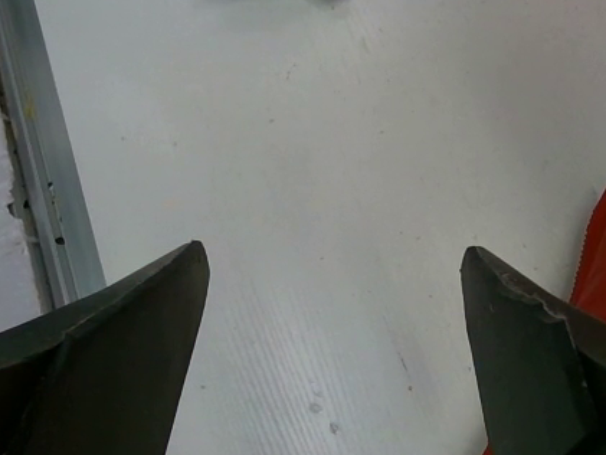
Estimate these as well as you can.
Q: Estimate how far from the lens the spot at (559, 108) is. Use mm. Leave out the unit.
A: 327
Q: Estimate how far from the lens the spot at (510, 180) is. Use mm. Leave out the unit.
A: 325
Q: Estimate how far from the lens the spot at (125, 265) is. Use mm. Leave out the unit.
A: 367
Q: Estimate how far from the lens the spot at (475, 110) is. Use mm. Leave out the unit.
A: 338
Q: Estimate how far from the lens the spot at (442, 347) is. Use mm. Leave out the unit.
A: 316
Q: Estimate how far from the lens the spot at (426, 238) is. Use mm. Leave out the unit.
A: 330
